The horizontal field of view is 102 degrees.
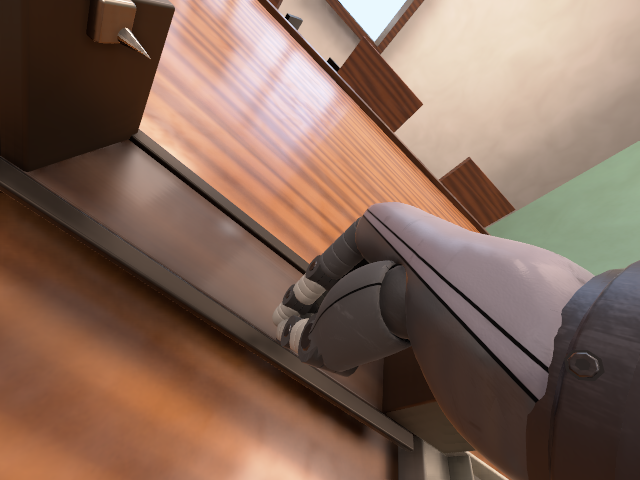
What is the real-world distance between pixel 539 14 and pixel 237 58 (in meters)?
3.734

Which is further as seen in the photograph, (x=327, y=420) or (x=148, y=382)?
(x=327, y=420)

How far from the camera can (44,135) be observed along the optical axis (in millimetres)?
138

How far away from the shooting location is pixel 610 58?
8.887 ft

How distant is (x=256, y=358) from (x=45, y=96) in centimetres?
19.6

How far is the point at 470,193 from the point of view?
6.075 ft

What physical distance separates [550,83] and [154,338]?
4252 mm

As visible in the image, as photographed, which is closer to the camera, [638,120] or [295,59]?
[295,59]

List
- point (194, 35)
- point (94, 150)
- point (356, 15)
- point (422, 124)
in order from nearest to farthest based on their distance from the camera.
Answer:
point (94, 150), point (194, 35), point (356, 15), point (422, 124)

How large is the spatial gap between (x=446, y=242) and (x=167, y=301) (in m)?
0.187

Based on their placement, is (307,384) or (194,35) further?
(194,35)

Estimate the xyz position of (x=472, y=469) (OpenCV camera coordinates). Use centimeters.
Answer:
(16.0, 24.1, 27.5)

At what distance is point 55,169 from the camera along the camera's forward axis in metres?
0.157

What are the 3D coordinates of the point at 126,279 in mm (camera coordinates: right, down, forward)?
(-130, 27, 176)

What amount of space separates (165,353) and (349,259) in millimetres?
134

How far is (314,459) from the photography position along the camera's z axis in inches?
7.46

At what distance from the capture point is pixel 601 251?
5.769 feet

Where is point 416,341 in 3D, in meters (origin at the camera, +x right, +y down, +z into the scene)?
(0.023, 0.025, 0.064)

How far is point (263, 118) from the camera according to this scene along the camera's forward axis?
43.6cm

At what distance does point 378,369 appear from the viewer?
239 mm

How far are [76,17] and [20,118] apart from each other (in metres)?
0.055

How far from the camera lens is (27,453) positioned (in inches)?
4.50

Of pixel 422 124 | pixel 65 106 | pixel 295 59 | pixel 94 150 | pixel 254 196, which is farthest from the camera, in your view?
pixel 422 124
